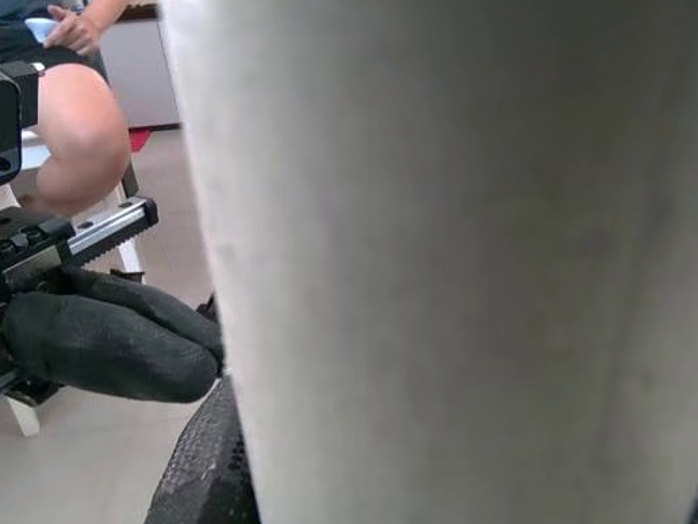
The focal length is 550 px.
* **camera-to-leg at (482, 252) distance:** 52 mm.
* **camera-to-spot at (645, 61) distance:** 45 mm.
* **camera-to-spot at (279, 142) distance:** 53 mm.
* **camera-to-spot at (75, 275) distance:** 209 mm.
